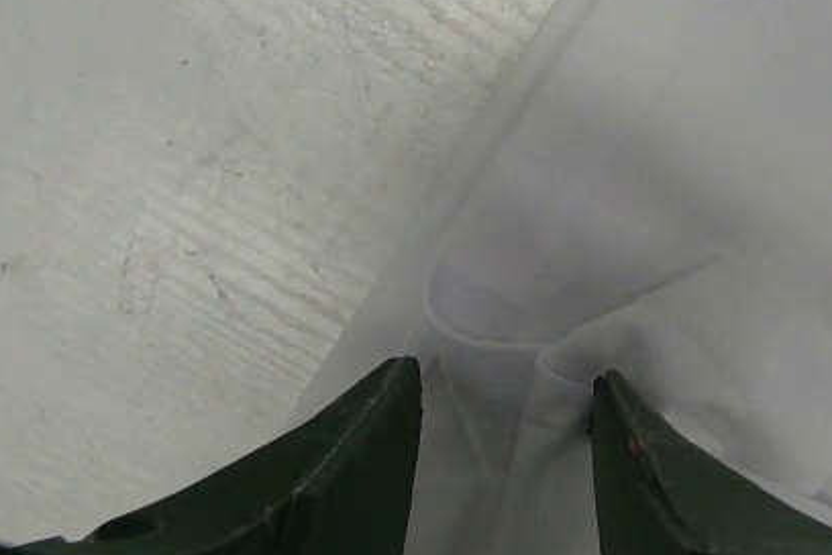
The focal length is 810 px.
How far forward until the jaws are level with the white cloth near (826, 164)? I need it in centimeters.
Looks like 3.5 centimeters.
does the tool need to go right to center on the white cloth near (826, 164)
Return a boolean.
true
